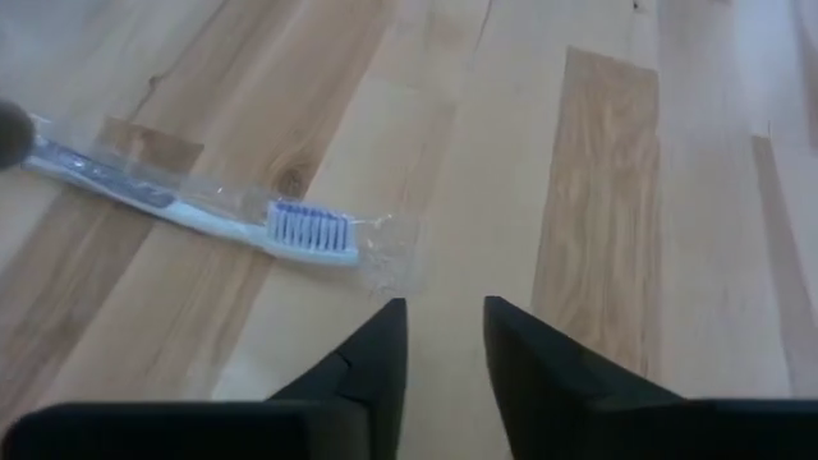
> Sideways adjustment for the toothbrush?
4.3 cm left
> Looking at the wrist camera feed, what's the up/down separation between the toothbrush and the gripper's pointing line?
1.0 cm up
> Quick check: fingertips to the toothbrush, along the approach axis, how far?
2.8 cm
